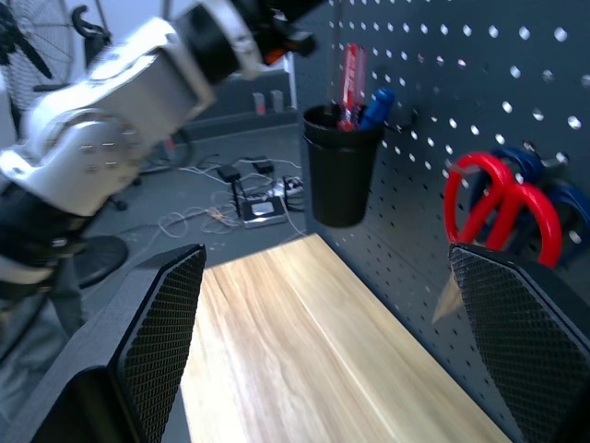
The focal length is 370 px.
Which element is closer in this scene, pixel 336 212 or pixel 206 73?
pixel 206 73

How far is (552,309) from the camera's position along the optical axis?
6.6 centimetres

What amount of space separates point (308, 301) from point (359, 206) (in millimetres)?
208

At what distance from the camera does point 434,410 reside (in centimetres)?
37.0

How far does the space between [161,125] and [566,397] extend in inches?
8.47

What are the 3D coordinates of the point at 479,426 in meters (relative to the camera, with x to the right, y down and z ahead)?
(0.185, 0.202, 0.351)

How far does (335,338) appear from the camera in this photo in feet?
1.520

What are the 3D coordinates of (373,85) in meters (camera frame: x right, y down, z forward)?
(0.085, -0.138, 0.368)

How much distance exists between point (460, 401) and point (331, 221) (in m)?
0.232

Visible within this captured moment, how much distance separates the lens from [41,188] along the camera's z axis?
200mm

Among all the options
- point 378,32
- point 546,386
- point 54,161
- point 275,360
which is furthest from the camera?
point 275,360

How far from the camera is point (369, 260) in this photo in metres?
0.518

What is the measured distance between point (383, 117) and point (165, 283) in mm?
289

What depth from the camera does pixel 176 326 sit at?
0.080 meters

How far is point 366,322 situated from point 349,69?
313 millimetres

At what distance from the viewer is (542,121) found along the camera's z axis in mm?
221

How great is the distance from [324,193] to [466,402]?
26.3cm

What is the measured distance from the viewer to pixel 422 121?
320 millimetres

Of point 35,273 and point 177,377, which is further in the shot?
point 35,273

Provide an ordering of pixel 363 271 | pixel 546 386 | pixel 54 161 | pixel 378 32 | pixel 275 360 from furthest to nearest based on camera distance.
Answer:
1. pixel 363 271
2. pixel 275 360
3. pixel 378 32
4. pixel 54 161
5. pixel 546 386

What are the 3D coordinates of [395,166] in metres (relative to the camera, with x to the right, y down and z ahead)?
(0.110, -0.057, 0.378)

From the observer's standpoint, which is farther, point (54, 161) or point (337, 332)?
point (337, 332)

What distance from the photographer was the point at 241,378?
0.425m
